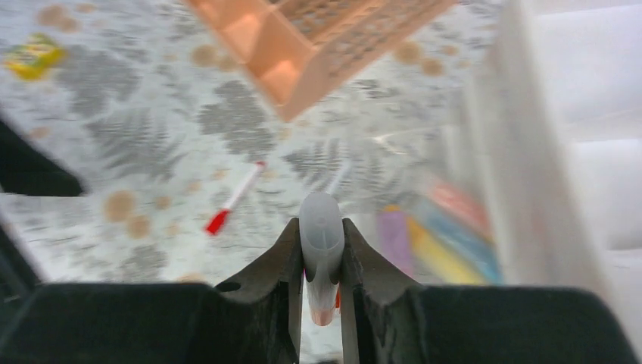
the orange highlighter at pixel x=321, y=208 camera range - 0.117 metres
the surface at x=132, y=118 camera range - 0.448 metres
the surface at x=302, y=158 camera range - 0.411 metres
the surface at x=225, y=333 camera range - 0.039 metres
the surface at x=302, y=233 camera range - 0.116 metres
